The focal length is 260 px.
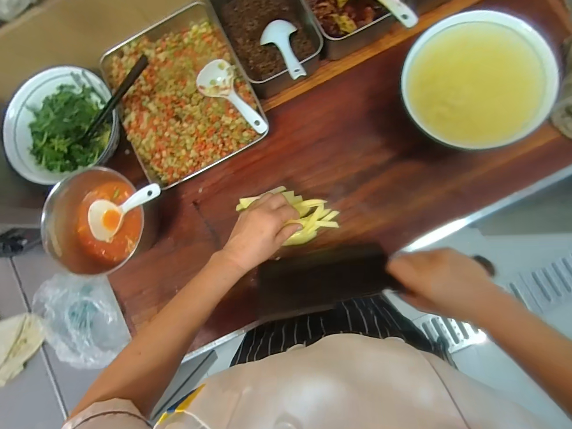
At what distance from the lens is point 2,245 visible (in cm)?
44.8

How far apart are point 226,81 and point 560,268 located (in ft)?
4.545

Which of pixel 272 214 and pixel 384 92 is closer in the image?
pixel 272 214

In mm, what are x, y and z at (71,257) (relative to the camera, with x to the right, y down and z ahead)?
(-363, 72, 445)

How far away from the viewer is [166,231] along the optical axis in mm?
490

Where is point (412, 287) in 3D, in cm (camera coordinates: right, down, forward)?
(14.7, 8.5, 30.6)

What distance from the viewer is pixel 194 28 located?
50.3cm

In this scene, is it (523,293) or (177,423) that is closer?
(177,423)

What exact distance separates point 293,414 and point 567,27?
2.289 feet

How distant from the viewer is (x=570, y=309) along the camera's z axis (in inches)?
41.13

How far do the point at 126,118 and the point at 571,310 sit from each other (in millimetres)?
1631

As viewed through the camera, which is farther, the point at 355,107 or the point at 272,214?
the point at 355,107

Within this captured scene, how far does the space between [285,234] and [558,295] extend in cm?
128.2

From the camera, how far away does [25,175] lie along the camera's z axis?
0.439 metres

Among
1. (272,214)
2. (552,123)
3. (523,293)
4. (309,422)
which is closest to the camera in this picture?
(309,422)

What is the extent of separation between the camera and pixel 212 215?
0.492 metres

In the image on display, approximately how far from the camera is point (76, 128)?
1.597 feet

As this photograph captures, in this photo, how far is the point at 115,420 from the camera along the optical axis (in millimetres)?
232

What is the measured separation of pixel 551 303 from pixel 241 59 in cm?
141.4

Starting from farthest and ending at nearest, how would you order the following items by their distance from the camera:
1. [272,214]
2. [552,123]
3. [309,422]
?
[552,123] > [272,214] > [309,422]

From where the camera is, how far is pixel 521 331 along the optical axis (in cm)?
27.9

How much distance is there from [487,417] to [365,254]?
258mm

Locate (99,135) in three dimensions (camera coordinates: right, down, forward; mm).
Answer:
(-349, -148, 494)
